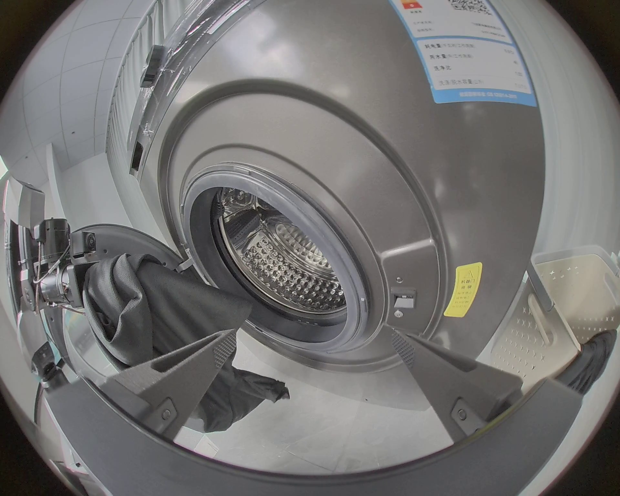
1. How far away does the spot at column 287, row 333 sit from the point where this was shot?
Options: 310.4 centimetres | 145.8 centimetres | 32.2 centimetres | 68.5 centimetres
32.2 centimetres
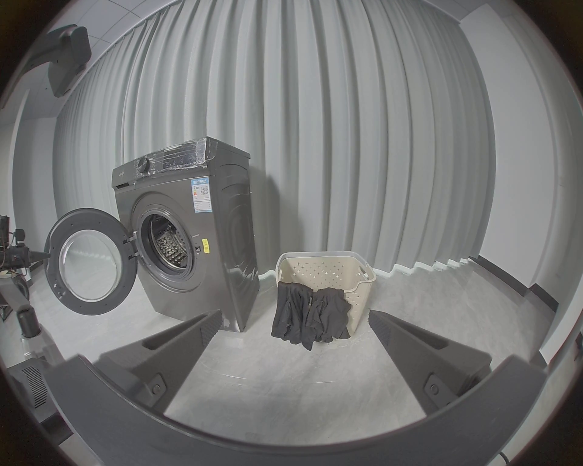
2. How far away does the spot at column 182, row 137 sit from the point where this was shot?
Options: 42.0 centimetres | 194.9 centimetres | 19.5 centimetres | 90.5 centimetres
90.5 centimetres
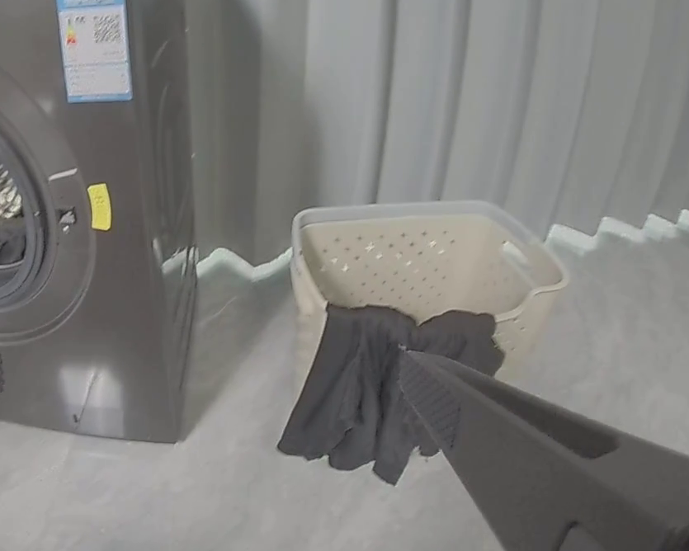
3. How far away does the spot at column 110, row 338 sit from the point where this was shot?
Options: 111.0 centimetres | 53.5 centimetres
53.5 centimetres
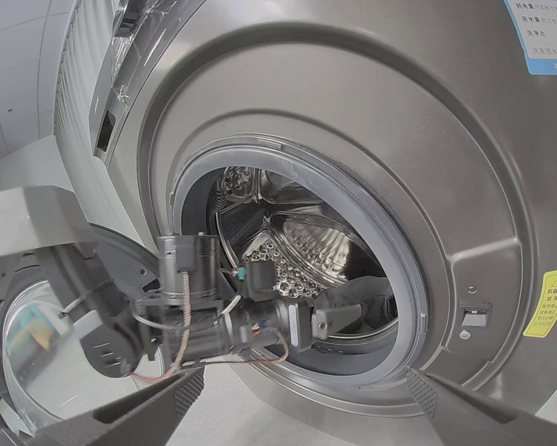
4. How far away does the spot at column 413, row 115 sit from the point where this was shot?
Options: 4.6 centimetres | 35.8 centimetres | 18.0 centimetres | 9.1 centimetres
9.1 centimetres
